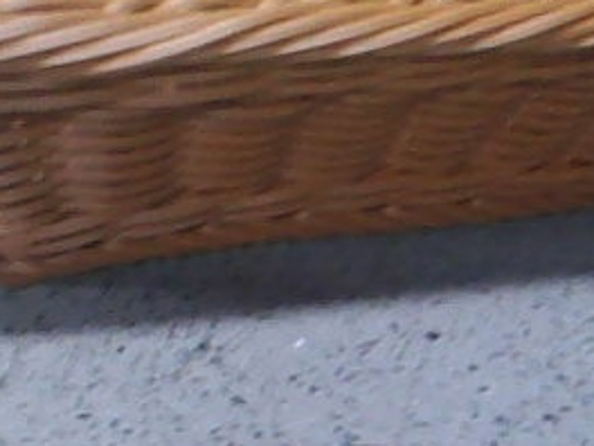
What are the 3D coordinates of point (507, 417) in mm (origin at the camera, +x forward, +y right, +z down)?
(196, 38, 35)

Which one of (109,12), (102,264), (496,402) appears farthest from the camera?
(102,264)

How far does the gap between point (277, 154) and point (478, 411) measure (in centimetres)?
6.0

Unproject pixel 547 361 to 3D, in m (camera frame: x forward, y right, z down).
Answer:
(0.210, 0.048, 0.026)

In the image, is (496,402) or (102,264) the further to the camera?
(102,264)

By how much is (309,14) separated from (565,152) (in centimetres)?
7.8

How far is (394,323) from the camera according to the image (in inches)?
8.60

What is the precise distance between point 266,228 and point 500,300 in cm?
5.1

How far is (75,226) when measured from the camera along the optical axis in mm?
212

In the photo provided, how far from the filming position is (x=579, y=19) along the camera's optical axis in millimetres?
187

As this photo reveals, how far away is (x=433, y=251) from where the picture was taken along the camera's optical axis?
0.24 metres

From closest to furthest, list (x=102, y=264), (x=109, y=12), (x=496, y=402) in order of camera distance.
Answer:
(x=109, y=12)
(x=496, y=402)
(x=102, y=264)

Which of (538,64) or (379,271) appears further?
(379,271)

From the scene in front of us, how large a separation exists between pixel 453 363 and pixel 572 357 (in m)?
0.02

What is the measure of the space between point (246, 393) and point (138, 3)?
7.1 cm

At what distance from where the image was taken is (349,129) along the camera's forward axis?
206mm

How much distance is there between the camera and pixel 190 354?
20.7cm

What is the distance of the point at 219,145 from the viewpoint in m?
0.20

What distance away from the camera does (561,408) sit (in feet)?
0.65

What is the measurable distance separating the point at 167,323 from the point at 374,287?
4.4 cm

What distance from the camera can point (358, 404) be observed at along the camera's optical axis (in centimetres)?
19.8

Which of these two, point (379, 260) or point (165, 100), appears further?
point (379, 260)

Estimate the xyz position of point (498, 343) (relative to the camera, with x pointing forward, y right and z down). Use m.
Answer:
(0.214, 0.039, 0.023)
